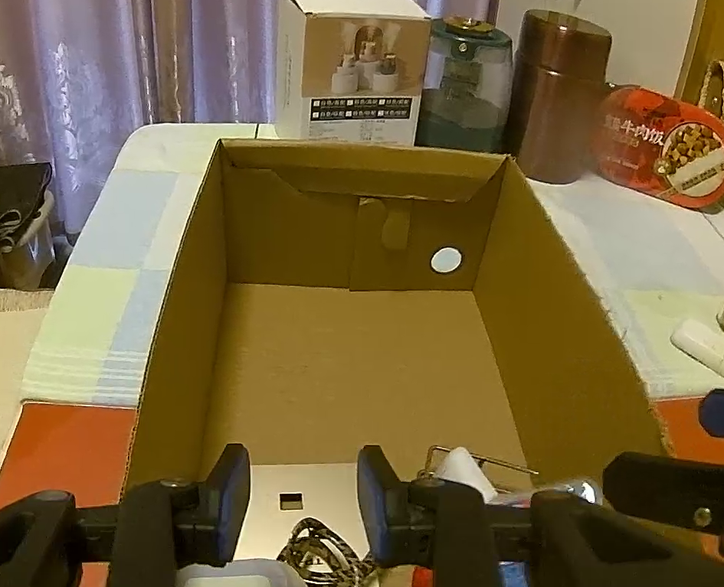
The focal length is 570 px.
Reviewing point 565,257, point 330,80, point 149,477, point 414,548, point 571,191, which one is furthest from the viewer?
point 571,191

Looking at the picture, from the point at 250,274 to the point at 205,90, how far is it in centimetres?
113.8

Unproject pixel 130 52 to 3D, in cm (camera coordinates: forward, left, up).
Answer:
(132.9, 59.5, 64.7)

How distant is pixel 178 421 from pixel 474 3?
4.692 ft

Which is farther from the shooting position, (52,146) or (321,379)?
(52,146)

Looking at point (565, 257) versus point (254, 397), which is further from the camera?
point (254, 397)

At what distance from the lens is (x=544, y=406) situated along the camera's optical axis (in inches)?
12.89

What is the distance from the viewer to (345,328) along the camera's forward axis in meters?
0.42

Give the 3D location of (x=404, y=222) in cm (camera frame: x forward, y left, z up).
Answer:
(41.8, -3.2, 5.2)

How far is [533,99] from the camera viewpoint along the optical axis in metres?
0.61

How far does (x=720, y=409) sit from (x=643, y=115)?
57.4 cm

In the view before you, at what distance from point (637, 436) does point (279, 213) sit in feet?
0.94

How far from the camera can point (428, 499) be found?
10.6 cm

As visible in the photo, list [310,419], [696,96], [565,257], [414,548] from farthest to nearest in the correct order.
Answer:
[696,96]
[310,419]
[565,257]
[414,548]

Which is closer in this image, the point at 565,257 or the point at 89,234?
the point at 565,257

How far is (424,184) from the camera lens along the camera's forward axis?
1.306 feet

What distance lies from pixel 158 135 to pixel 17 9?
39.63 inches

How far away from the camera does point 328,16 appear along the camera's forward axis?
49.0cm

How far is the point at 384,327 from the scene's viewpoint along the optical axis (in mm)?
429

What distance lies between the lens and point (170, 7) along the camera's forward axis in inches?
47.65

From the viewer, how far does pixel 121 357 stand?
378mm

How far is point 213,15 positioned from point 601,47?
3.442 feet

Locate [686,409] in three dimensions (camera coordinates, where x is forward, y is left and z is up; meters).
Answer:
(0.397, -0.260, -0.088)
